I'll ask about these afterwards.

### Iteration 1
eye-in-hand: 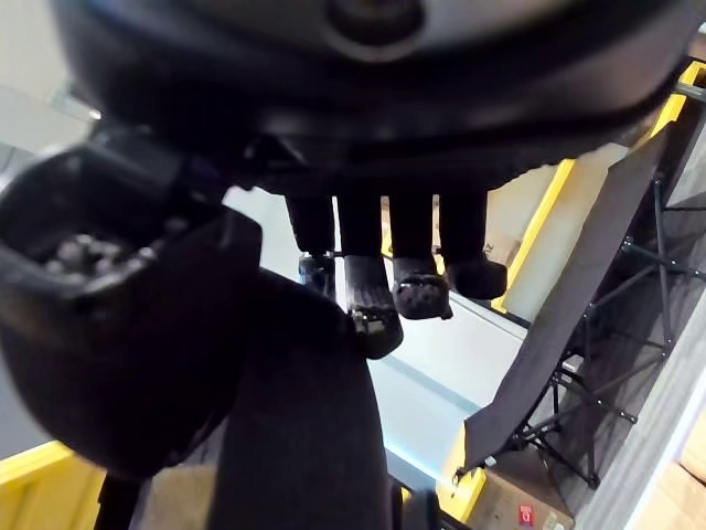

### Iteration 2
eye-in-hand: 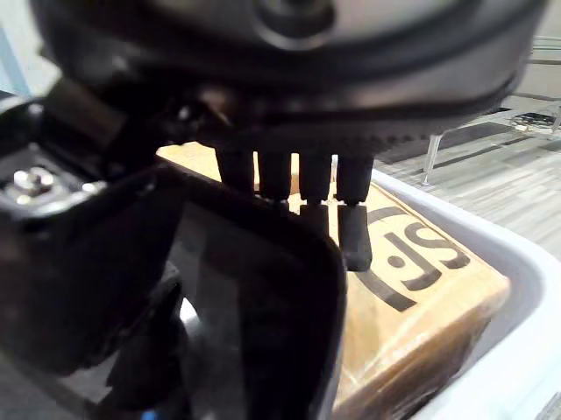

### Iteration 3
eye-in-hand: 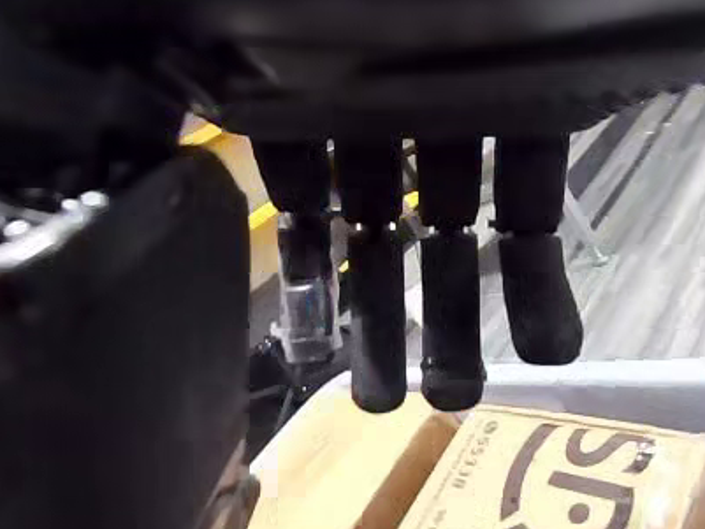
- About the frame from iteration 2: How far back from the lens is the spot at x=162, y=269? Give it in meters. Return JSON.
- {"result_m": 0.054}
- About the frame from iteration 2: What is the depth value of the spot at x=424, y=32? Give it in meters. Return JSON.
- {"result_m": 0.043}
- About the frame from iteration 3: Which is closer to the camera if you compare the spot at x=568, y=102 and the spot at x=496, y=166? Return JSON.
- {"result": "spot at x=568, y=102"}
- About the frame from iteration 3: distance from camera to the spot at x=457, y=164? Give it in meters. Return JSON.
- {"result_m": 0.099}
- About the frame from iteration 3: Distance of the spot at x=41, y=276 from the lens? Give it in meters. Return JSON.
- {"result_m": 0.045}
